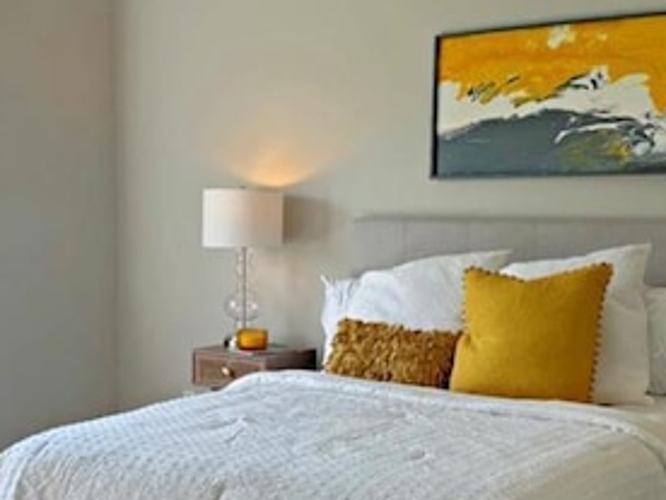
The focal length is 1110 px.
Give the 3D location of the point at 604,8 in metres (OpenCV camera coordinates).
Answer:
(0.92, -0.82, 3.96)

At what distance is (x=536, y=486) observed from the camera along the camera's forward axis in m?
2.40

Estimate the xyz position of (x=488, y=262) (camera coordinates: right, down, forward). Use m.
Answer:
(0.53, 0.05, 3.88)

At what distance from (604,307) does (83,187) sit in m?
2.56

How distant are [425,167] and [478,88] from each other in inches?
14.4

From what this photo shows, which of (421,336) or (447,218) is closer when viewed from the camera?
(421,336)

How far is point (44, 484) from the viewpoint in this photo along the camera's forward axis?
8.63ft

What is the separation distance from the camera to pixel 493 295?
3447mm

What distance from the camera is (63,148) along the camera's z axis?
4.94 meters

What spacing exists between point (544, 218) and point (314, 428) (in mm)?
1526

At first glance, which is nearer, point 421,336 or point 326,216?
point 421,336

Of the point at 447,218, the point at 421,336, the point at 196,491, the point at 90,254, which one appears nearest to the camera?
the point at 196,491

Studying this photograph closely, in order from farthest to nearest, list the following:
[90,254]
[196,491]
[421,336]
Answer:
[90,254] → [421,336] → [196,491]

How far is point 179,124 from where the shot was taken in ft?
16.5

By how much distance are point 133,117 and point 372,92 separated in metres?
1.28

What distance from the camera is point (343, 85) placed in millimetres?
4550

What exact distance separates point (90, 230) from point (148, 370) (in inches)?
27.8

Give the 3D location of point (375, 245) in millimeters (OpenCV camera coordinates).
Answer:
(162, -16, 4392)

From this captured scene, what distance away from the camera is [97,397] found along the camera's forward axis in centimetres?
517

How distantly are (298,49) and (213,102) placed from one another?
0.49 meters

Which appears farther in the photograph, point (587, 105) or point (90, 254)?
point (90, 254)

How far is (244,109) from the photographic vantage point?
4835 mm

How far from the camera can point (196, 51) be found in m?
4.96
